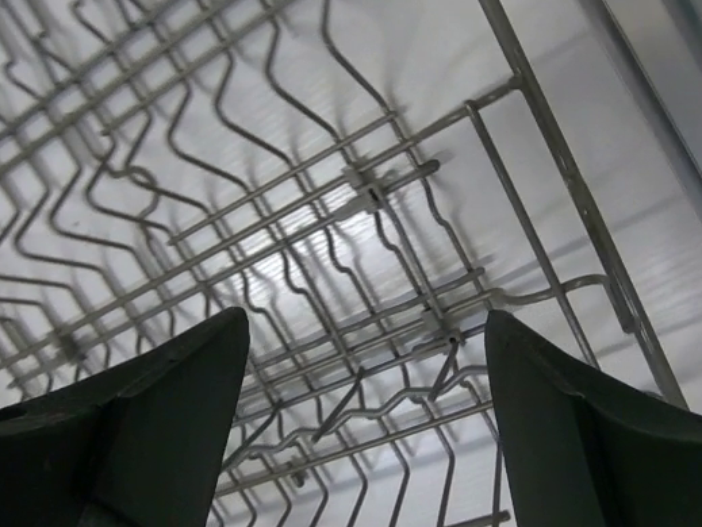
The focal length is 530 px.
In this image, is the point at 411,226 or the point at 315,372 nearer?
the point at 411,226

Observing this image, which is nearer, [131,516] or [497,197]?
[131,516]

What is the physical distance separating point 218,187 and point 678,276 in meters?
0.240

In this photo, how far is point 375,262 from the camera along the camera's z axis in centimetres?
28.3

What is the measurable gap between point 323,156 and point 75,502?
0.724 ft

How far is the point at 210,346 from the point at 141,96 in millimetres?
220

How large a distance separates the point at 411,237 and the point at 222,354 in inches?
6.33

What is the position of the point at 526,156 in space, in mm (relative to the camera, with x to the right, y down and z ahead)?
(84, -51, 246)

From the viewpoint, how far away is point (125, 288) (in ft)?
1.096

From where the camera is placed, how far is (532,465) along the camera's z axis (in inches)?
3.94

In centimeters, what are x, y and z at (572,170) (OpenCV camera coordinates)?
(10.4, -4.4, 24.3)

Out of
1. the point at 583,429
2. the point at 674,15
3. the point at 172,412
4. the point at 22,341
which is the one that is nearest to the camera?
the point at 583,429

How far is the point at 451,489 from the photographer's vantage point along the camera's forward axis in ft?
1.028

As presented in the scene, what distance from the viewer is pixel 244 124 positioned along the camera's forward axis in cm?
28.2

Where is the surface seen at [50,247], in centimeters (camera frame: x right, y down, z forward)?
(-18.7, -1.0, 34.1)

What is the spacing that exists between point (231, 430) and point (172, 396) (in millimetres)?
259

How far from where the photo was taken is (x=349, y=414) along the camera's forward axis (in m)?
0.314

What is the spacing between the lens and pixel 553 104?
0.776 ft

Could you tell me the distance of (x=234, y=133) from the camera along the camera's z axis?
284 mm

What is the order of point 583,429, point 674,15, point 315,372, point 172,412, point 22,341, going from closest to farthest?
point 583,429
point 172,412
point 674,15
point 315,372
point 22,341

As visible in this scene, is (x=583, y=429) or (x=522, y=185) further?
(x=522, y=185)

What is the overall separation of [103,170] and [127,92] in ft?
0.161

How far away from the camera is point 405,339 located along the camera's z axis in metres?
0.290
